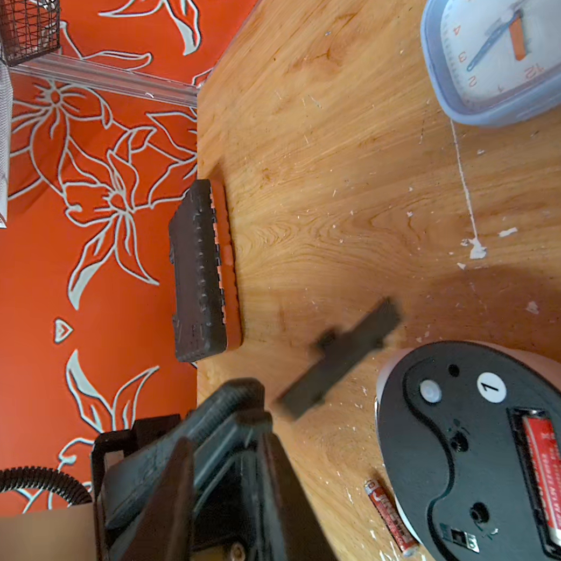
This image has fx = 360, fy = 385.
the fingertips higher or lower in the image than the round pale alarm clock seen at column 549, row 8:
lower
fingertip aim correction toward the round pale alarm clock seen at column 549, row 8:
15.6 cm to the right, 10.7 cm up
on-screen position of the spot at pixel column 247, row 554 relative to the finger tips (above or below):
below
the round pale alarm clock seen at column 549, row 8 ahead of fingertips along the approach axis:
14.5 cm
